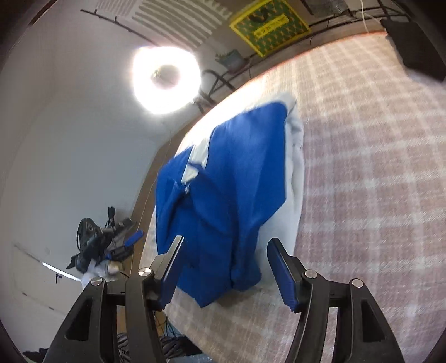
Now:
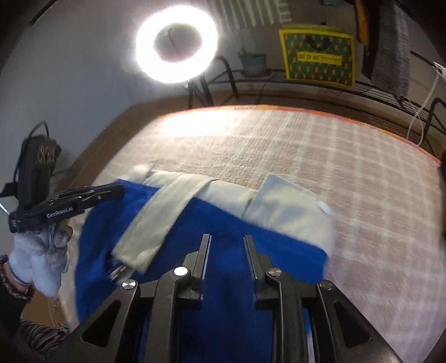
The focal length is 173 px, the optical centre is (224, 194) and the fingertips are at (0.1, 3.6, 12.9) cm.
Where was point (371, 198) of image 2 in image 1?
[328, 81]
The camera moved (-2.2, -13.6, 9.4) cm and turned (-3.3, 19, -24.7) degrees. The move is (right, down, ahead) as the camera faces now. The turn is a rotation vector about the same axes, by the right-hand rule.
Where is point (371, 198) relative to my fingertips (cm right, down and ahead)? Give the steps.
Same point in image 1: (328, 81)
Lens distortion: too large to triangulate
Estimated depth ≈ 16.7 cm
Right of the camera ≈ 19.6 cm
Down from the camera ≈ 0.5 cm
From the fingertips = (right, down, depth) − fingertips = (19.6, 0.5, 16.7) − (0.1, 3.6, 12.9) = (19.5, -3.1, 3.8) cm
Between the fingers? no
